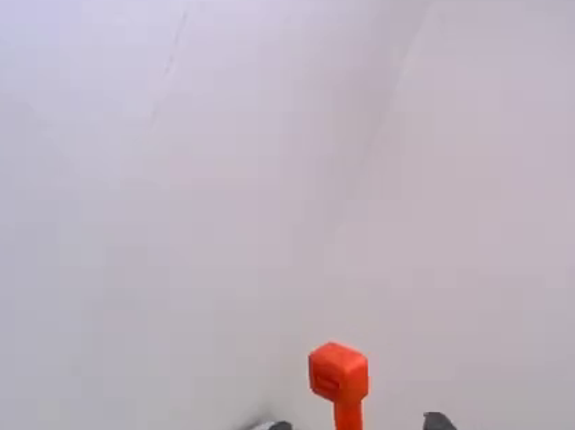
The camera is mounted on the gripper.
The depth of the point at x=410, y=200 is 0.876 meters.
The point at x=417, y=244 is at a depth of 0.871 meters.
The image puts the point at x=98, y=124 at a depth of 0.472 meters.
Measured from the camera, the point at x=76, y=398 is 0.593 meters away.
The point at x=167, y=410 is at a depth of 0.747 meters.
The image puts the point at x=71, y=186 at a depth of 0.476 meters.
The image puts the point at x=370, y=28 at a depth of 0.752 meters.
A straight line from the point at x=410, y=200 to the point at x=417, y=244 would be 0.074 meters long.
